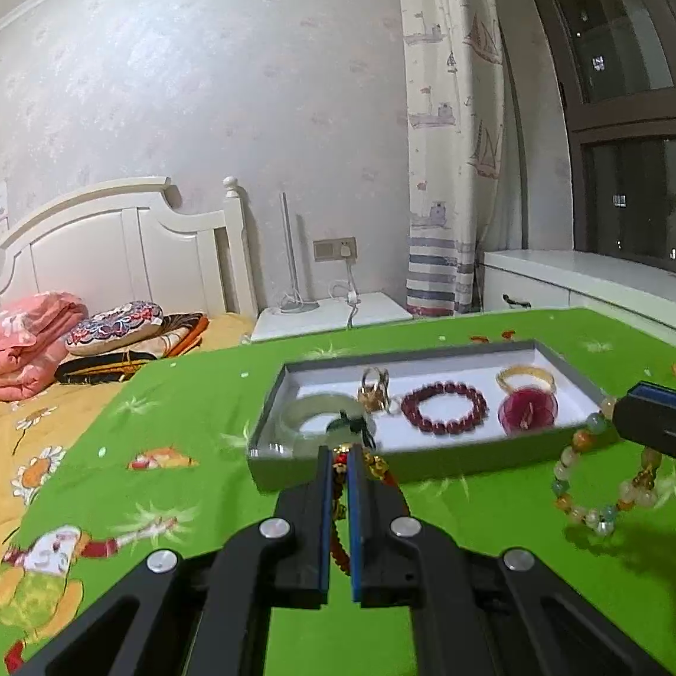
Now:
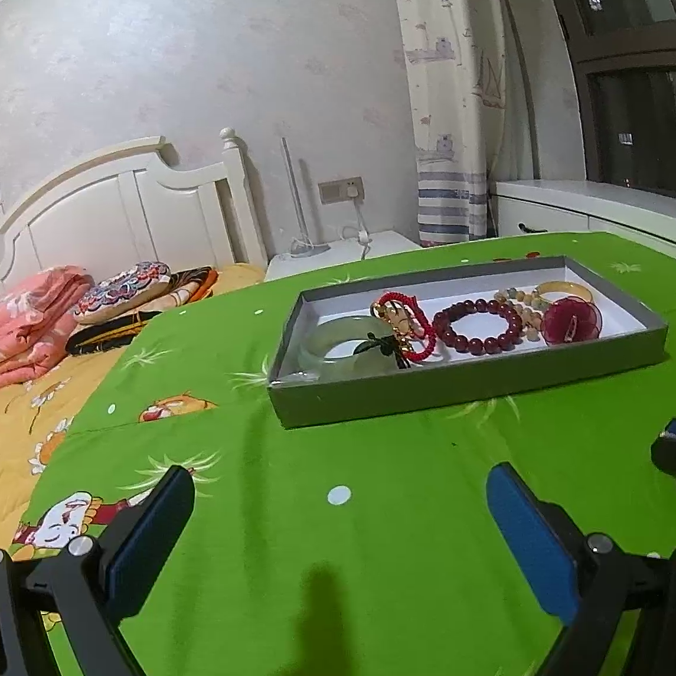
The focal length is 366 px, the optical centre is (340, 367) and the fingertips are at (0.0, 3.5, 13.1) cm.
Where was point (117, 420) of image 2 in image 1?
[107, 462]
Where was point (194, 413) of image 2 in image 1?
[178, 468]
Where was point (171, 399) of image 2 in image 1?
[158, 451]
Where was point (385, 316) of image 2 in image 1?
[358, 393]
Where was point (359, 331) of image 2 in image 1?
[333, 406]
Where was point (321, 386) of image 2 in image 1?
[293, 460]
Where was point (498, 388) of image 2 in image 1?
[453, 469]
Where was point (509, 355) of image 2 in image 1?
[467, 439]
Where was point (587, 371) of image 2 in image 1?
[539, 454]
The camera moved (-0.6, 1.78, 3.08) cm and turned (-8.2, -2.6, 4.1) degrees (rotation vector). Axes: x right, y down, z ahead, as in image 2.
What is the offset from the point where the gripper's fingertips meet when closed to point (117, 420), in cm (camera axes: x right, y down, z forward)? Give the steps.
Same point in image 1: (107, 462)
Lens distortion: too large to triangulate
Depth by eye ≈ 27.8 cm
Right of the camera ≈ -19.7 cm
Down from the camera ≈ 4.6 cm
Offset = (right, down, depth) - fingertips = (-19.7, 4.6, 27.8) - (0.0, 3.5, 13.1) = (-19.7, 1.1, 14.7) cm
Between the fingers? no
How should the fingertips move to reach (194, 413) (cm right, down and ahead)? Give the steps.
Same point in image 1: (178, 468)
Lens distortion: too large to triangulate
Depth by eye ≈ 26.6 cm
Right of the camera ≈ -11.3 cm
Down from the camera ≈ 3.5 cm
Offset = (right, down, depth) - fingertips = (-11.3, 3.5, 26.6) - (0.0, 3.5, 13.1) = (-11.3, 0.0, 13.5) cm
Between the fingers? no
